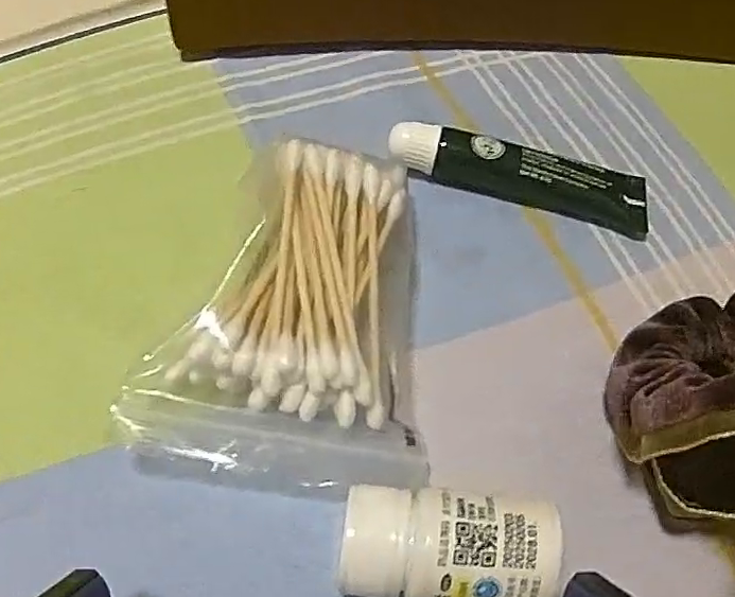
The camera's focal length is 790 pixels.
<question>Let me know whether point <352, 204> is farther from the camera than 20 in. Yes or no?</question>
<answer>no</answer>
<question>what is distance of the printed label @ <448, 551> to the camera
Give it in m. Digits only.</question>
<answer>0.156</answer>
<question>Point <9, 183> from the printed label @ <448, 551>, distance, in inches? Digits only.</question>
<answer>7.1</answer>
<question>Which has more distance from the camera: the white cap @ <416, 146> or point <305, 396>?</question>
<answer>white cap @ <416, 146></answer>
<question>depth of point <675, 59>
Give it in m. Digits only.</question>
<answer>0.291</answer>
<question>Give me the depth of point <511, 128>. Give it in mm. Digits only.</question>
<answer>262</answer>
